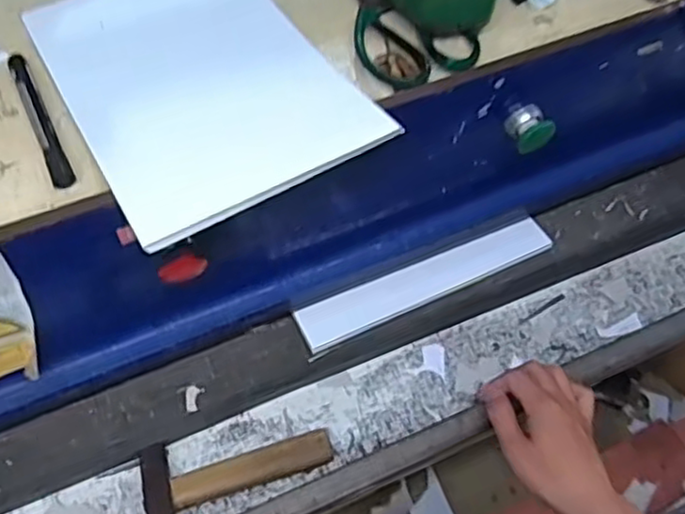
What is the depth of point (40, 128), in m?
0.518
